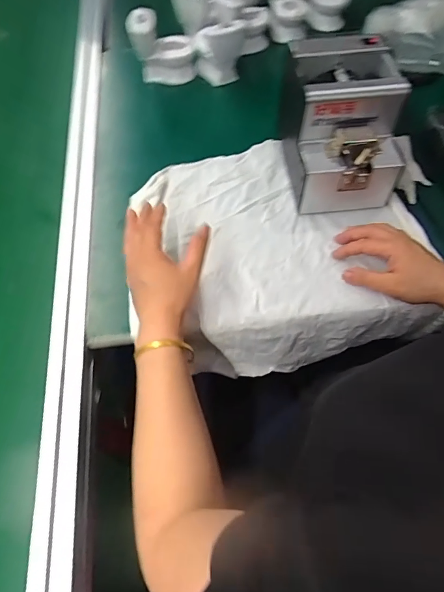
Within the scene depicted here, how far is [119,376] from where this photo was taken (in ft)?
3.086

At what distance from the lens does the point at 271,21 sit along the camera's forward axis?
2.397 feet

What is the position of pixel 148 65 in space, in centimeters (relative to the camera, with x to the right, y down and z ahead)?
(-12.4, -38.9, 66.1)

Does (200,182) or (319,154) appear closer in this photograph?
(319,154)

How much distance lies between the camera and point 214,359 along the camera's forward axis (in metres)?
0.525

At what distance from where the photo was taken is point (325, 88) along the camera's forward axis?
1.513ft

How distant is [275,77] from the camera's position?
2.406 ft

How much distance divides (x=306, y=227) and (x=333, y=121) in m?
0.135

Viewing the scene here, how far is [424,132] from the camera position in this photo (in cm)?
60.1

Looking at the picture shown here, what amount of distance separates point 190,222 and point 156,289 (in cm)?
16.6

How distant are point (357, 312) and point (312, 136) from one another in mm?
231

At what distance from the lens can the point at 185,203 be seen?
557mm

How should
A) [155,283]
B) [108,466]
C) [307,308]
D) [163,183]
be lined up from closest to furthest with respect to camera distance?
[155,283]
[307,308]
[163,183]
[108,466]

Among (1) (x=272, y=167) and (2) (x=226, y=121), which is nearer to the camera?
(1) (x=272, y=167)

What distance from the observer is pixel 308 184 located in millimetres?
506

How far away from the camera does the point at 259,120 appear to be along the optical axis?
2.714ft

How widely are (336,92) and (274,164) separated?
0.490 feet

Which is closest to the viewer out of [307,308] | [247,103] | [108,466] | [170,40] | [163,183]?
[307,308]

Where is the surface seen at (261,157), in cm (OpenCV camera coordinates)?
(6.0, -21.1, 59.6)

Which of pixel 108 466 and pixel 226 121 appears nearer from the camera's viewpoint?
pixel 226 121

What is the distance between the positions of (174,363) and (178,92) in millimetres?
588

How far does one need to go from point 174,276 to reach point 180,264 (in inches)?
0.63

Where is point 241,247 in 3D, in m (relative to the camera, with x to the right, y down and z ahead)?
(0.026, -0.065, 0.523)
